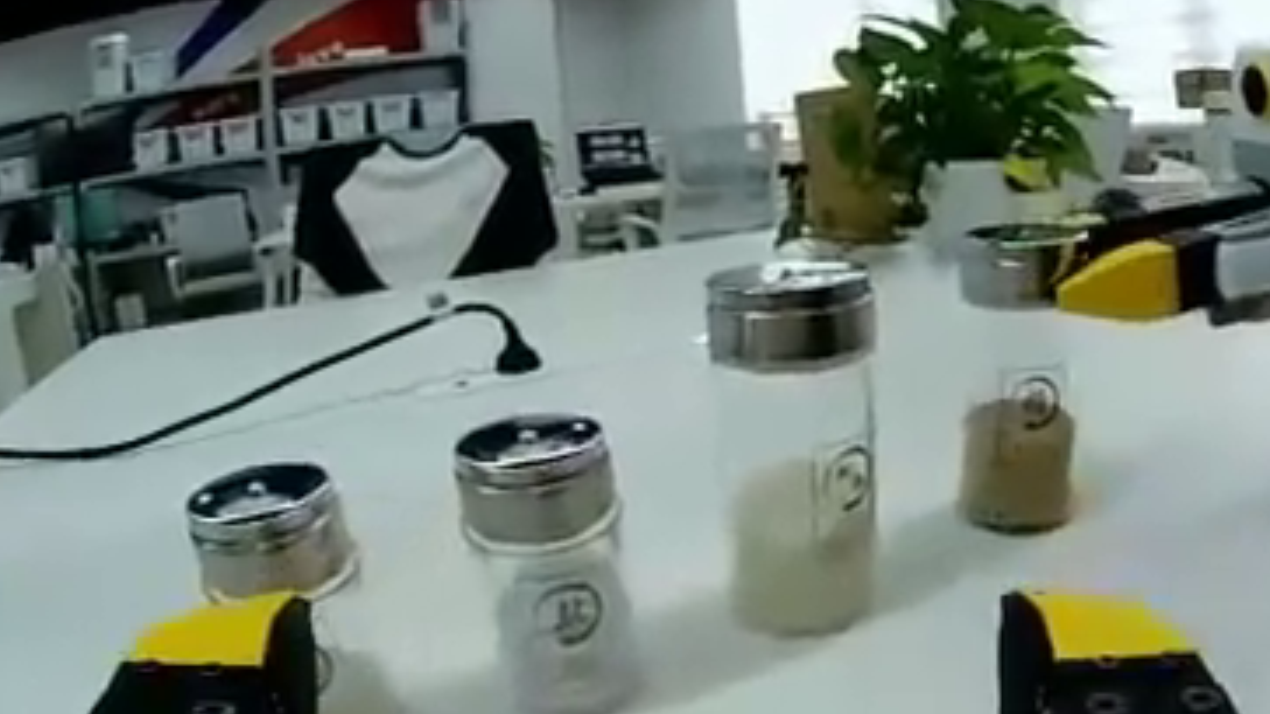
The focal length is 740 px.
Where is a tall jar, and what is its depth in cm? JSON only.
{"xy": [792, 320], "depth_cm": 21.6}
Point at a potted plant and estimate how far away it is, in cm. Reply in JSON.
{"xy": [984, 96], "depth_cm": 85.6}
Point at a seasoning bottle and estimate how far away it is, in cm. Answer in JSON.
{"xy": [1016, 428], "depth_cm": 26.8}
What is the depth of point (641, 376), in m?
0.559
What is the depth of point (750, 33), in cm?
434.6
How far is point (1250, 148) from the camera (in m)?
0.253
